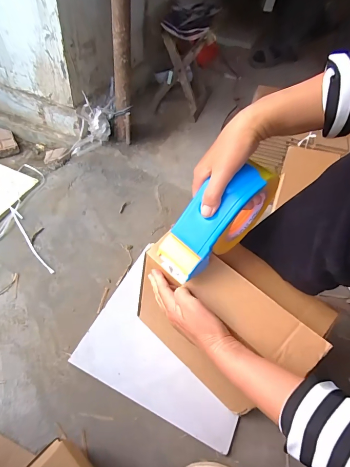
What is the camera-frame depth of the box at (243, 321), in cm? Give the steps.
Opposite edges: (163, 235), (305, 376)
Actual size across the line of sight ≈ 34.3 cm
Size in pixels = √((305 - 163)² + (376 - 235)²) = 200 px
Focal length ≈ 290 px
Depth = focal length × actual size / size in pixels = 290 × 34.3 / 200 = 49.7 cm
